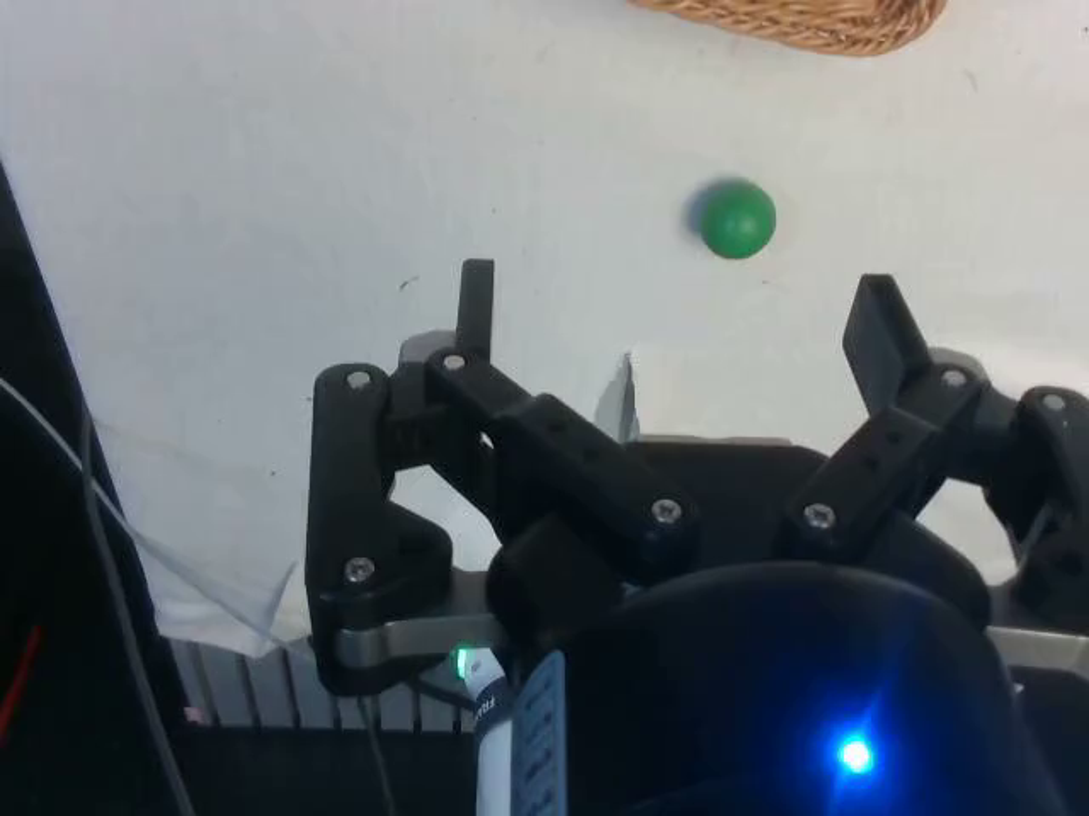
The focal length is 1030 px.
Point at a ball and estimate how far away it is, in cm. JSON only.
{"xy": [735, 220], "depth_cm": 57.6}
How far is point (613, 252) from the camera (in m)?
0.633
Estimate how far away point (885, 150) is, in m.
0.583
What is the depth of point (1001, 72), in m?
0.549
